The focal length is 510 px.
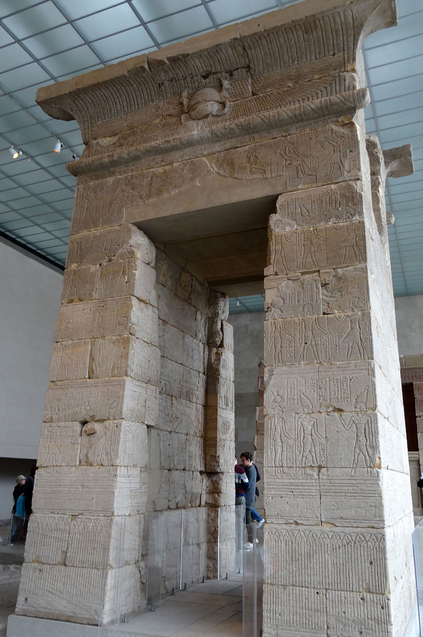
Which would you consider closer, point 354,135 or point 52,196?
point 354,135

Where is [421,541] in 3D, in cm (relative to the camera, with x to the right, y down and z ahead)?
(155, 164, 379)

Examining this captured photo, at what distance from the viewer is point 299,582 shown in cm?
366

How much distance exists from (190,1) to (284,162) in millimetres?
3777

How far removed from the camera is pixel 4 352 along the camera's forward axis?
12281 millimetres

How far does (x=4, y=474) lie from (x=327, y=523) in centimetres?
1158

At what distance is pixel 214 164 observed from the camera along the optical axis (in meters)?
5.10

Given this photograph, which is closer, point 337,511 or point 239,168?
point 337,511

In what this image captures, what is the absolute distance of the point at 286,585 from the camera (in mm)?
3684

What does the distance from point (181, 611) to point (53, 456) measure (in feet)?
5.86

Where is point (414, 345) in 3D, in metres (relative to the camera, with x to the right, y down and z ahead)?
(6.82, 0.91, 17.28)

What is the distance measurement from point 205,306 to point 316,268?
2.73 m

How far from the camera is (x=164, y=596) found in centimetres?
508

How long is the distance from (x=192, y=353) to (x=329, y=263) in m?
2.55

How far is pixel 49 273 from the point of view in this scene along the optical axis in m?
14.2

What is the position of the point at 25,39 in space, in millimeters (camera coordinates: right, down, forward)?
(-2761, -4151, 7637)

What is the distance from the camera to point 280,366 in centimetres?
420

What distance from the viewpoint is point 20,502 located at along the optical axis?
928 centimetres

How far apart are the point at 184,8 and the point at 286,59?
119 inches

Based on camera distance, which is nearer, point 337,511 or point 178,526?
point 337,511

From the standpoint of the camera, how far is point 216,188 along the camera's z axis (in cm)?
499

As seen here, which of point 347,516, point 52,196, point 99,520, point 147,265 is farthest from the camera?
point 52,196

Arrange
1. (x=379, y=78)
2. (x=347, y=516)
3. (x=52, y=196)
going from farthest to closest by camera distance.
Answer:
(x=52, y=196) → (x=379, y=78) → (x=347, y=516)
